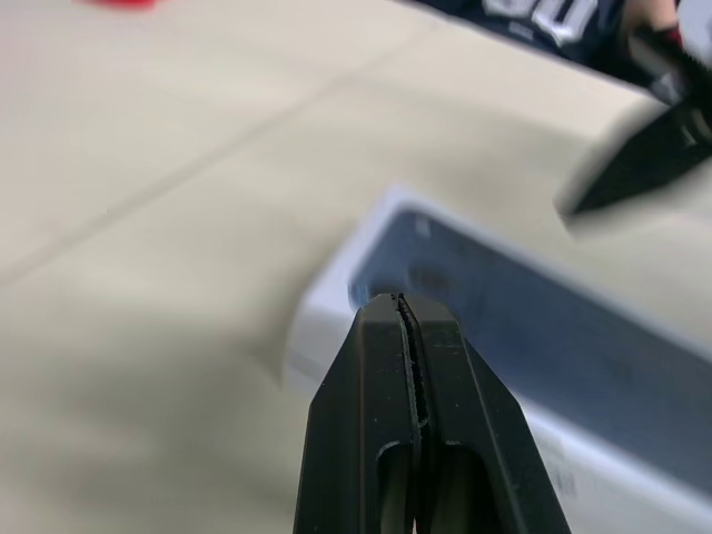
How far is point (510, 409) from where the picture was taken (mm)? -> Roughly 63 mm.
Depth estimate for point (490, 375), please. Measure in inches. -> Roughly 2.7 in.
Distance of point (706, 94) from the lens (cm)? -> Roughly 16.0 cm.
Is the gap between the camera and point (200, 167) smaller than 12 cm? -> No.
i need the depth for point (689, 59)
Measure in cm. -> Roughly 17.1 cm.
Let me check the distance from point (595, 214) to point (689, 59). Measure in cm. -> Roughly 7.4 cm.
